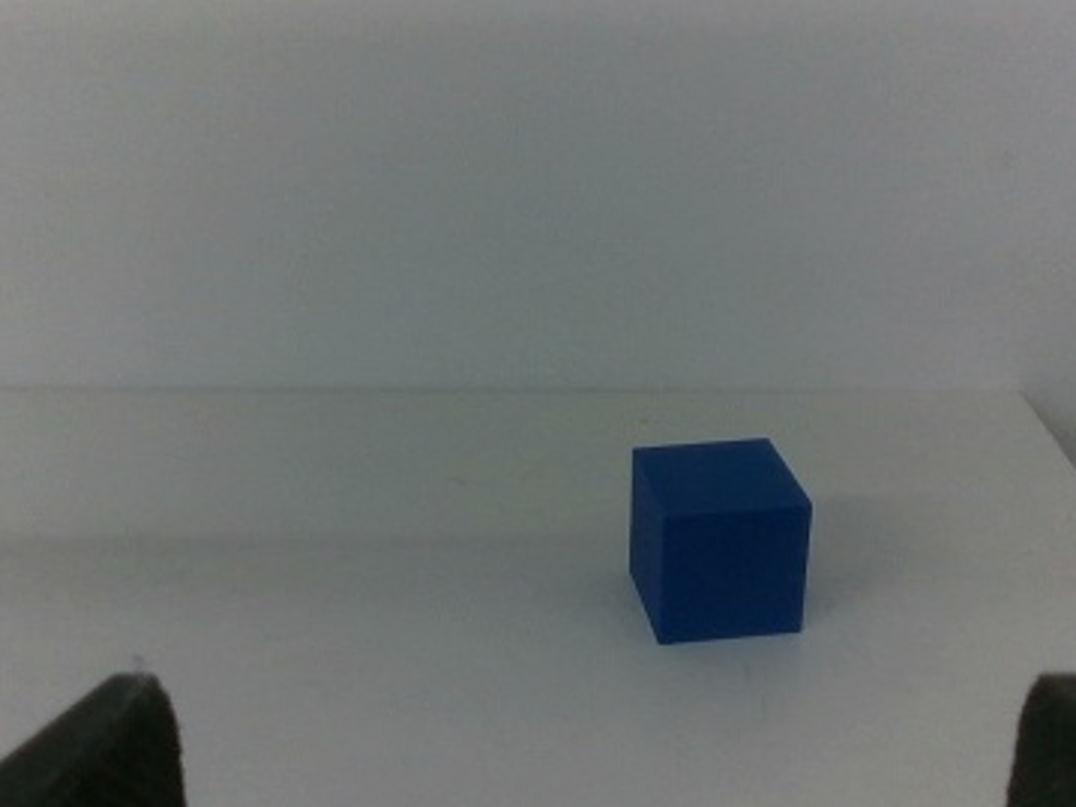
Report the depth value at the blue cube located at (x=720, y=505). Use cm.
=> The depth is 43.9cm.
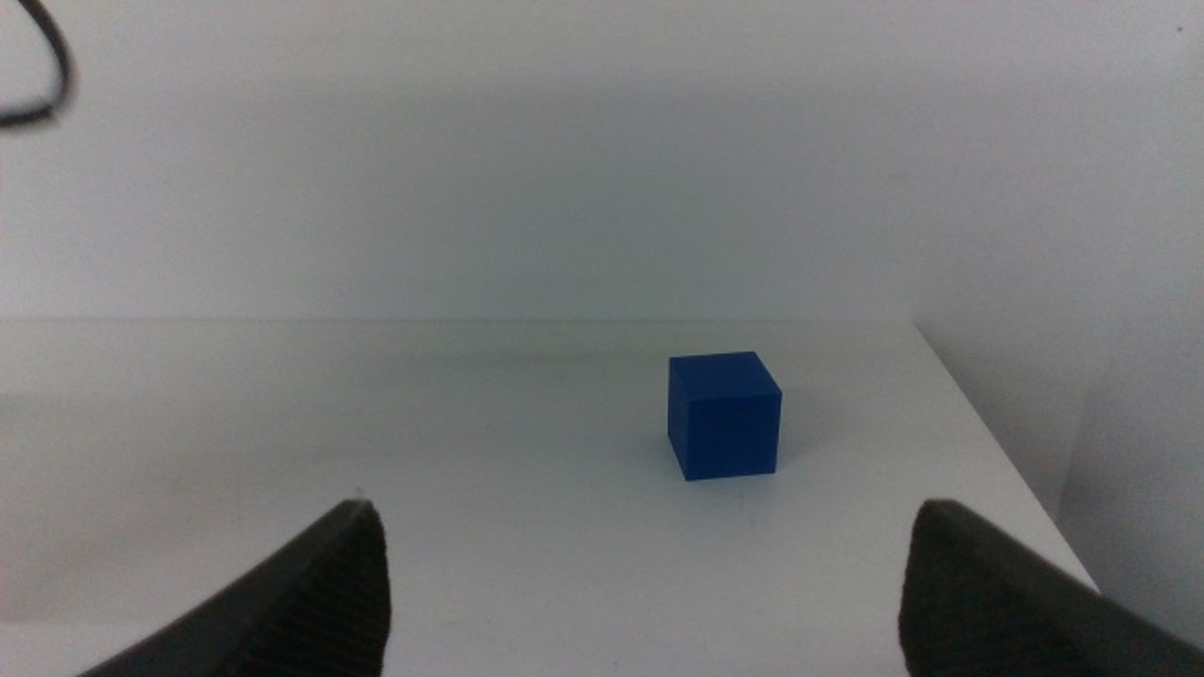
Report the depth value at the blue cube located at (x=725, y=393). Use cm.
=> The depth is 43.9cm.
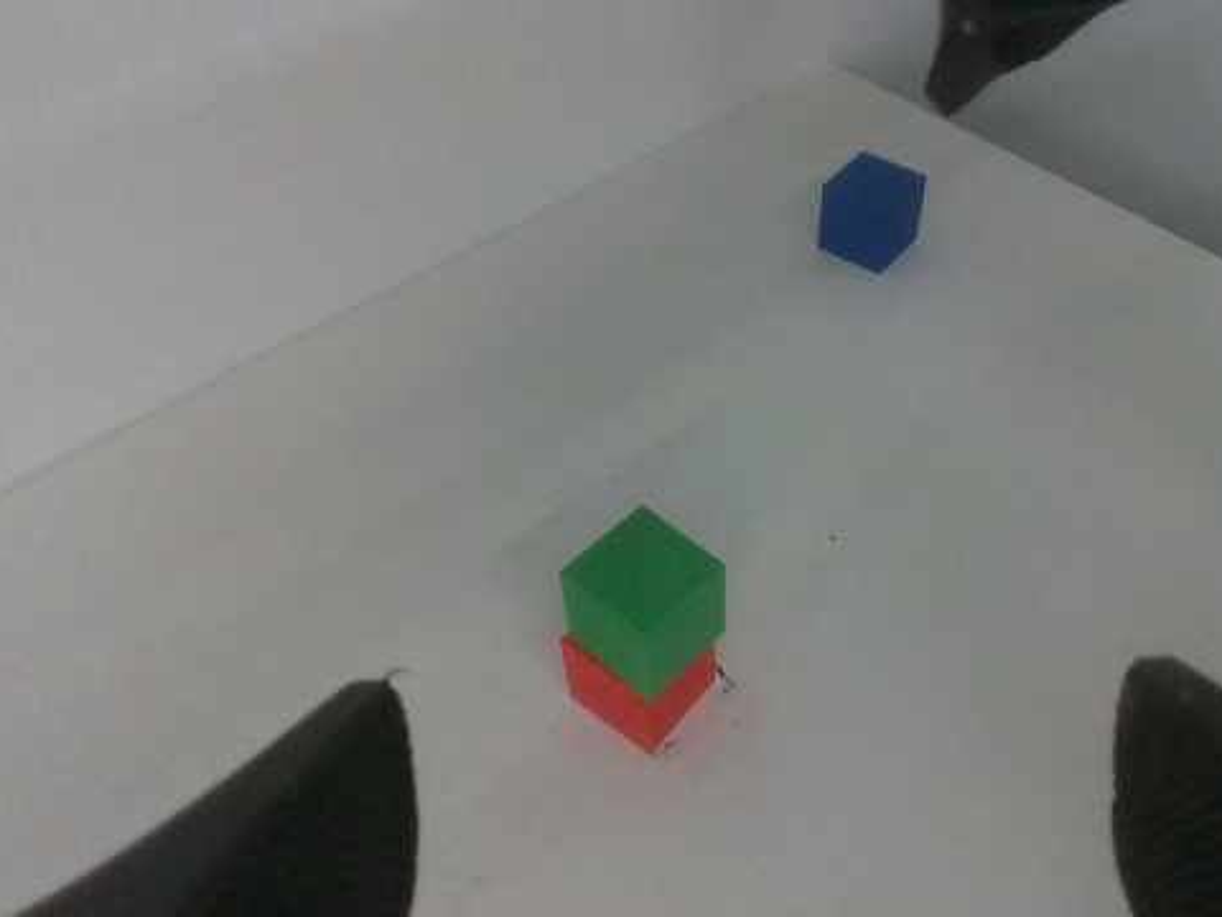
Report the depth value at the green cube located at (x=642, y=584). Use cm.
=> The depth is 46.9cm.
